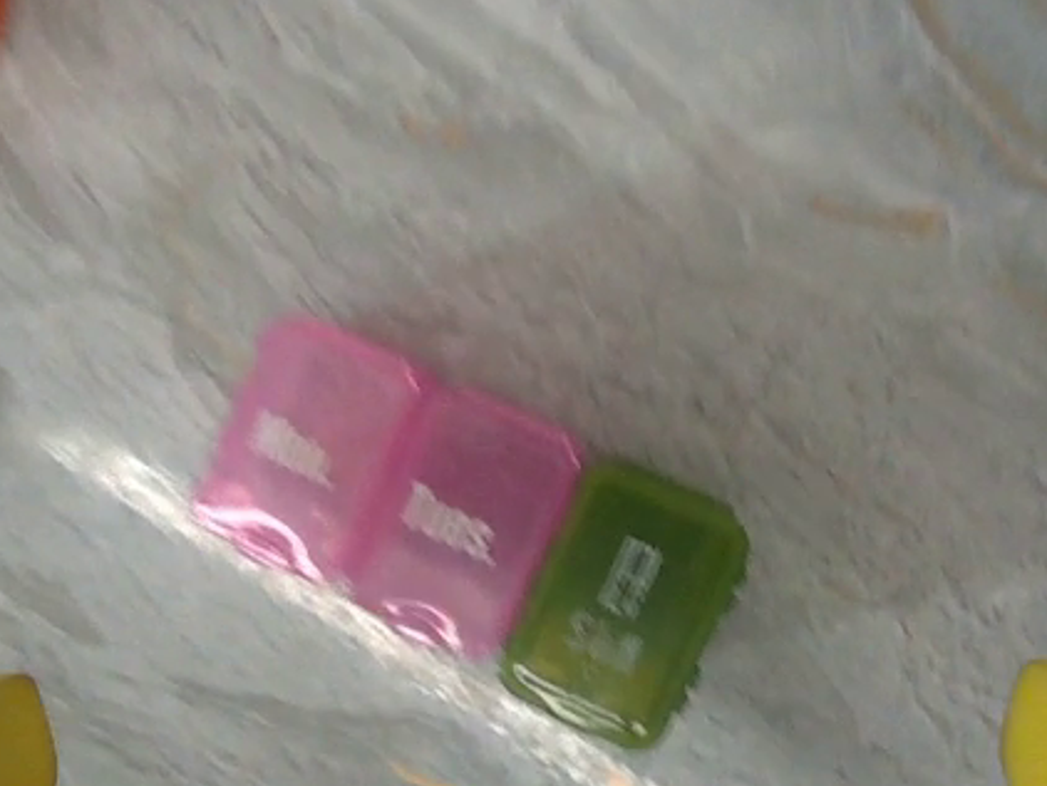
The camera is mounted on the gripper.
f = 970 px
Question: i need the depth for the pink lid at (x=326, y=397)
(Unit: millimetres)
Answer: 160 mm

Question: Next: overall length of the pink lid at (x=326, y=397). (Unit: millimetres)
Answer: 40 mm

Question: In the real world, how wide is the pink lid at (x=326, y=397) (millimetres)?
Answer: 28 mm

